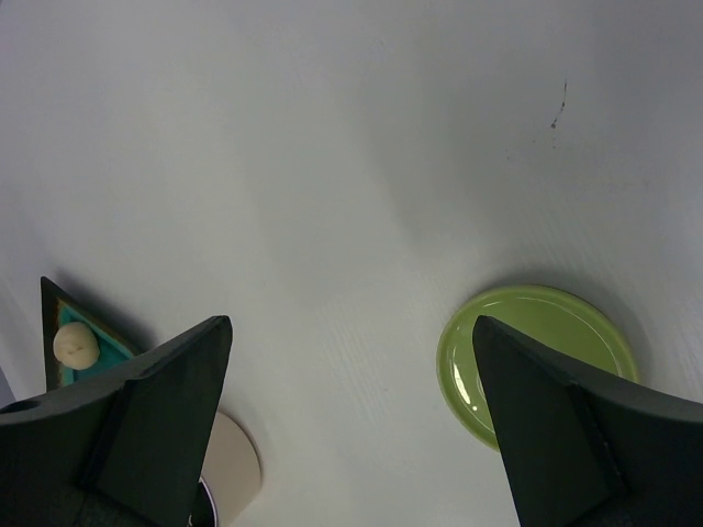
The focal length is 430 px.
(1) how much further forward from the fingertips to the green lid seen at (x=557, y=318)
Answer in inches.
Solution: 2.1
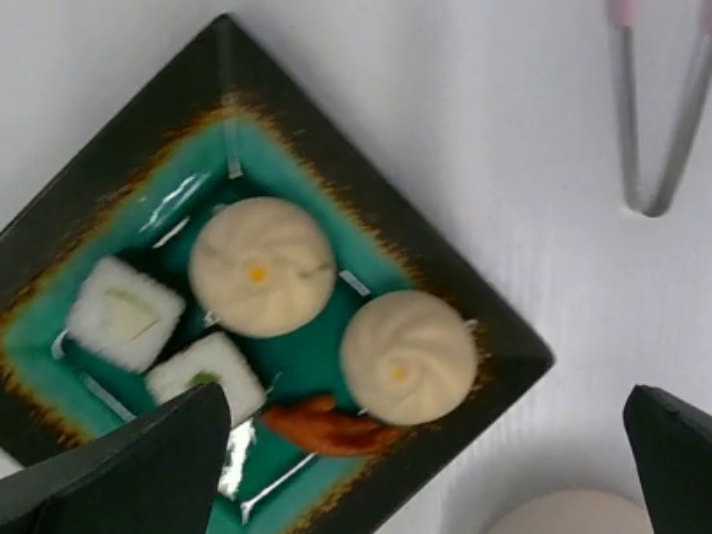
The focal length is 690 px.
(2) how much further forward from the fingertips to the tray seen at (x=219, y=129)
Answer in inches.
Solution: 6.7
